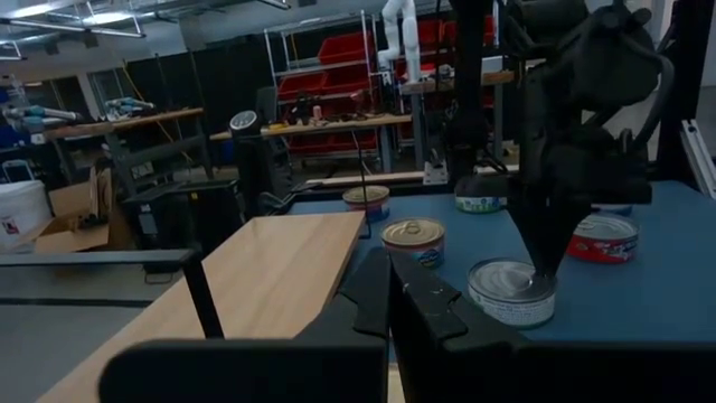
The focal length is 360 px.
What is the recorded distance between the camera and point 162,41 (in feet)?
13.644

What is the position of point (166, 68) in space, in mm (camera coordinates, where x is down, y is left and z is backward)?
(-1529, 2179, -4036)

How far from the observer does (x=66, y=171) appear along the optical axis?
10.050 ft

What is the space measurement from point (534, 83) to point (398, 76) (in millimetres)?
2549

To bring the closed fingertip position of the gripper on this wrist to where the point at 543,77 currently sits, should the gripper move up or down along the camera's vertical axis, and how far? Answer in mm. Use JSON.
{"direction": "up", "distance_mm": 132}

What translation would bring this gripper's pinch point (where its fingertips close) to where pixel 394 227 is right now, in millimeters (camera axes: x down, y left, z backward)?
(12, -36, -388)

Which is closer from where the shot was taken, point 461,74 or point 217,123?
point 461,74

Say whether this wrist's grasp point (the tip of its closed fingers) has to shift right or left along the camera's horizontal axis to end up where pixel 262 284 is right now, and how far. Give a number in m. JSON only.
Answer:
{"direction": "left", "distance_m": 0.115}

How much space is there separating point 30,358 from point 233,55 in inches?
126.90

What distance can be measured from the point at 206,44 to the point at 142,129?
4.156ft

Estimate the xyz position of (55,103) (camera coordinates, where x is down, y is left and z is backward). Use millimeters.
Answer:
(-1176, 3527, -4152)

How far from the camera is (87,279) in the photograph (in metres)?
2.475

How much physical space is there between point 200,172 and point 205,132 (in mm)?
456

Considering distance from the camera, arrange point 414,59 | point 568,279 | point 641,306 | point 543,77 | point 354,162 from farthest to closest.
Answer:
1. point 354,162
2. point 414,59
3. point 568,279
4. point 641,306
5. point 543,77

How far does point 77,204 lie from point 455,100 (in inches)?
132.64

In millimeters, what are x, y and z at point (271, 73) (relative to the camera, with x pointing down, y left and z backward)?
(-1409, 952, -3865)

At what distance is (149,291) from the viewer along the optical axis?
221.8 cm

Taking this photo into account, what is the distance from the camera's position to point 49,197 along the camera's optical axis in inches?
116.28

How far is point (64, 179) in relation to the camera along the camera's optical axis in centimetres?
312.7

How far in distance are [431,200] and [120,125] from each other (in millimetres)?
3474

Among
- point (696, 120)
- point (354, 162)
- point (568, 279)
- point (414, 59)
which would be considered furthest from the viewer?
point (354, 162)

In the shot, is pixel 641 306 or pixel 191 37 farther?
pixel 191 37

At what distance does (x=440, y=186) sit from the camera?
2.397 feet

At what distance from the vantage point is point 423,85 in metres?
2.370

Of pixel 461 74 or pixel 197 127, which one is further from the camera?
pixel 197 127

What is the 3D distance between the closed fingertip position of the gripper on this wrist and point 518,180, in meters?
0.279

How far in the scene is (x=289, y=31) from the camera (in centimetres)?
396.4
